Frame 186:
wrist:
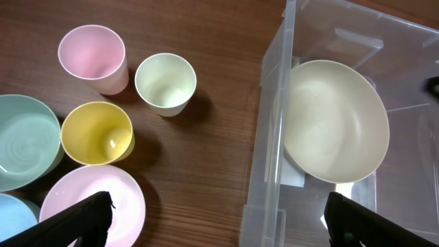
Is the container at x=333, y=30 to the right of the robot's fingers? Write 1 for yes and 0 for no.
1
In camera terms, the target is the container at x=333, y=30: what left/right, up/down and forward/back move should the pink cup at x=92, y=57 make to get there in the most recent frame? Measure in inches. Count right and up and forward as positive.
[+14.5, +1.8, +0.5]
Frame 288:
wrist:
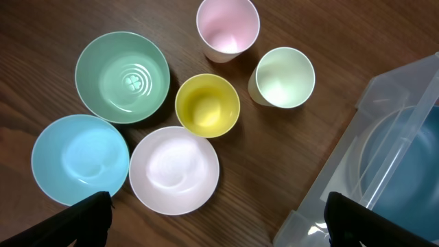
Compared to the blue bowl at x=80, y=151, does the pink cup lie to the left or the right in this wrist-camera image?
right
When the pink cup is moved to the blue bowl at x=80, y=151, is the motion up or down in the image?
down
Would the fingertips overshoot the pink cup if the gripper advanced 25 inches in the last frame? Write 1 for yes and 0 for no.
1
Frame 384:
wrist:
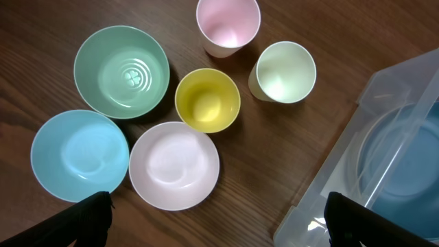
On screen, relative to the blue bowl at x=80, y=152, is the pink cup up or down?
up
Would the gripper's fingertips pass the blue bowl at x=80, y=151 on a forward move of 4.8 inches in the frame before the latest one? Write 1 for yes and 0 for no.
0
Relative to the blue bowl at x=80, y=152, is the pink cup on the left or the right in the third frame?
right
